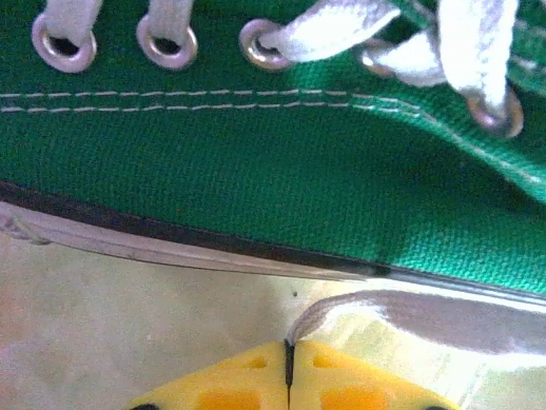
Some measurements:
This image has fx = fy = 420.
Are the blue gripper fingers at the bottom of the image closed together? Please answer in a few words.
The fingers are yellow, not blue.
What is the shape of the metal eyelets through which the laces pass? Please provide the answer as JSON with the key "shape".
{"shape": "round"}
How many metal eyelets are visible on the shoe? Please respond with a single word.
Five
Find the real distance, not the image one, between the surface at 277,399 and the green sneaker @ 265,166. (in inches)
About 1.5 inches
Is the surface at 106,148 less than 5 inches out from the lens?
Yes
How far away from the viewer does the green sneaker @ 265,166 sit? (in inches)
About 2.6 inches
